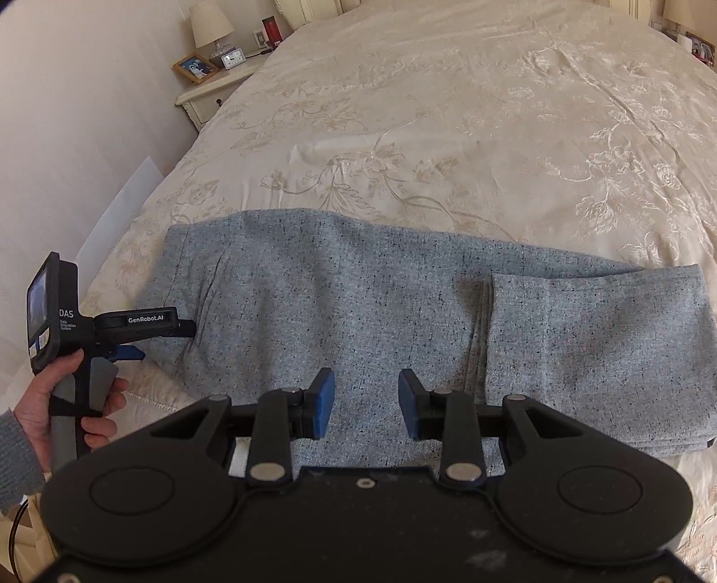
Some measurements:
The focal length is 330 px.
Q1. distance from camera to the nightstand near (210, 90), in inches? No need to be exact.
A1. 45 inches

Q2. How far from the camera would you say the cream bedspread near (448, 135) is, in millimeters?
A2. 399 millimeters

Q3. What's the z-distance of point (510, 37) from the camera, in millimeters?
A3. 667 millimeters

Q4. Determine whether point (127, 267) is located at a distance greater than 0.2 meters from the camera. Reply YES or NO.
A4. YES

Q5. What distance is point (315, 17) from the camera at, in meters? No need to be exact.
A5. 1.11 meters

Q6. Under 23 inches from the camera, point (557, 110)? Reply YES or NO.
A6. YES

